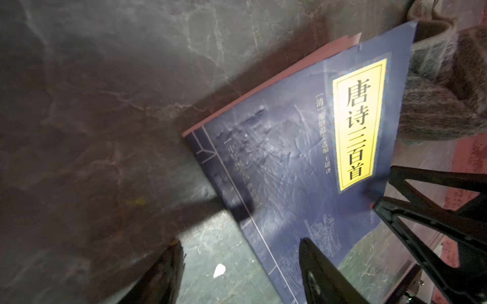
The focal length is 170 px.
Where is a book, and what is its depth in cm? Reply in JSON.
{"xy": [293, 151], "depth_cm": 11.3}
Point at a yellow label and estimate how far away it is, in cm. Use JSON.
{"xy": [357, 88], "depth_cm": 10.4}
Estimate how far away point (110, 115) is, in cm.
7.4
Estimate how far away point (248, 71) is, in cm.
10.4
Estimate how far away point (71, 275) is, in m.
0.076
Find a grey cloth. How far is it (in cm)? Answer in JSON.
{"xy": [444, 112], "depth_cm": 17.0}
